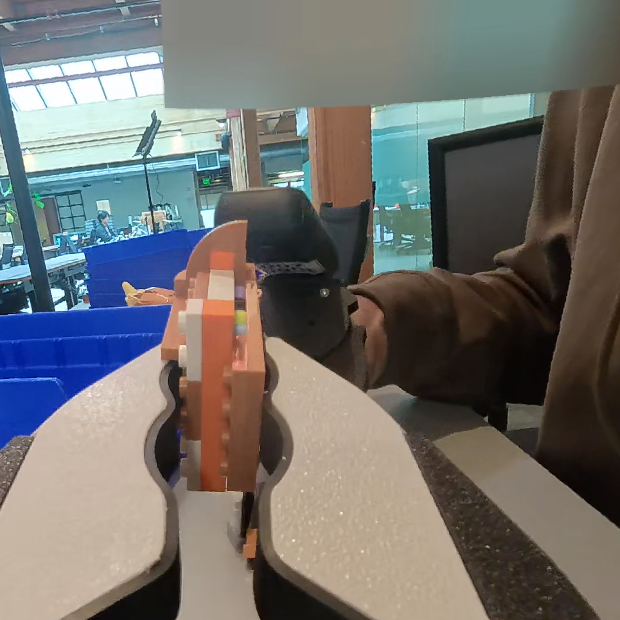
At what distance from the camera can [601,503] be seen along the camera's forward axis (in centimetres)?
32.3

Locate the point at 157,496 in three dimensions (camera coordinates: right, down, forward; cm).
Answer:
(-2.4, 3.0, 7.5)

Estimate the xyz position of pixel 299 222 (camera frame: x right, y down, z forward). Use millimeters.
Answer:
(-8, -36, 243)

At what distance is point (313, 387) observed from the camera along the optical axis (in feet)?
0.35

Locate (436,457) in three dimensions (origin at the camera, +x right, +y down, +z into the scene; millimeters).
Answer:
(21, 26, 92)

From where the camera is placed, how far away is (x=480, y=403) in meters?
0.46

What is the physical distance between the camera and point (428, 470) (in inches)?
3.47

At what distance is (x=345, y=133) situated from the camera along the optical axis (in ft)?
5.93

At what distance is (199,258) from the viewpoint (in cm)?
14.1

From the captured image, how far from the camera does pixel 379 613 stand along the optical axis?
6.2cm

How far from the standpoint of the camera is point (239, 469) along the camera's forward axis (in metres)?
0.11

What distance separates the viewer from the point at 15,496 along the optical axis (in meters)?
0.07
